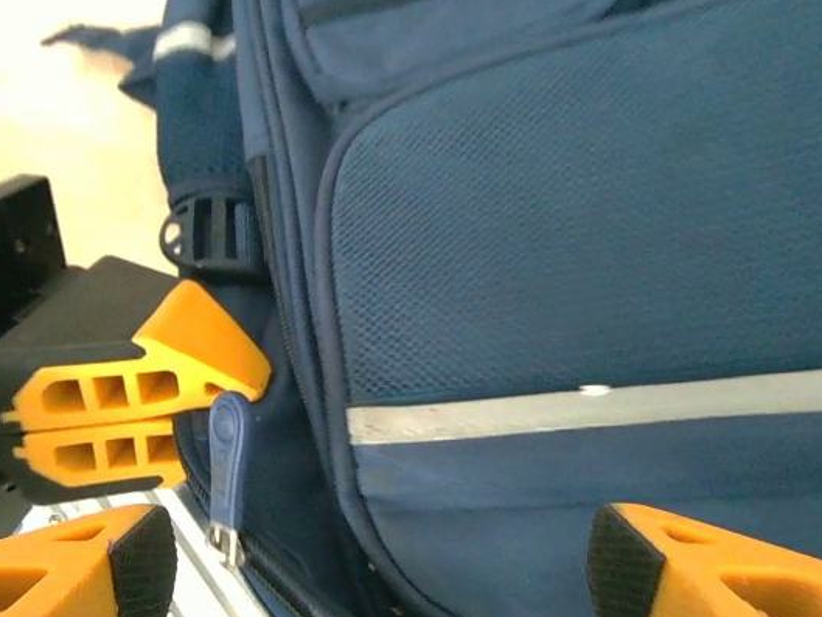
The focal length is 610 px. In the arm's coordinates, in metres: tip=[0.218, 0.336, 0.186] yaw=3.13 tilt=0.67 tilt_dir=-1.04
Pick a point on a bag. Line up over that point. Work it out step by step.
Bag: pixel (558, 184)
Spot straight below the gripper: (471, 474)
Gap right in the image ≈ 0.018 m
Gap up in the image ≈ 0.074 m
Image right, in the arm's axes = (cos(yaw), sin(yaw)) = (cos(3.13), sin(3.13)) = (-1.000, 0.012)
Image up, in the arm's axes = (-sin(yaw), cos(yaw)) = (-0.012, -1.000)
Move = gap right * image right + gap up * image up = 0.018 * (-1.000, 0.012) + 0.074 * (-0.012, -1.000) = (-0.019, -0.074) m
New position = tip + move = (0.218, 0.336) + (-0.019, -0.074) = (0.199, 0.262) m
Distance to move = sqrt((-0.019)^2 + (-0.074)^2) = 0.076 m
Already lined up (within 0.02 m)? 0.076 >= 0.02, so no
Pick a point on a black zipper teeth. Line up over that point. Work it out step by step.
Black zipper teeth: pixel (347, 5)
Spot straight below the gripper: (471, 474)
Gap right in the image ≈ -0.058 m
Gap up in the image ≈ 0.158 m
Image right, in the arm's axes = (cos(yaw), sin(yaw)) = (cos(3.13), sin(3.13)) = (-1.000, 0.012)
Image up, in the arm's axes = (-sin(yaw), cos(yaw)) = (-0.012, -1.000)
Move = gap right * image right + gap up * image up = -0.058 * (-1.000, 0.012) + 0.158 * (-0.012, -1.000) = (0.056, -0.159) m
New position = tip + move = (0.218, 0.336) + (0.056, -0.159) = (0.274, 0.177) m
Distance to move = sqrt(0.056^2 + (-0.159)^2) = 0.169 m
Already lined up (within 0.02 m)? 0.169 >= 0.02, so no
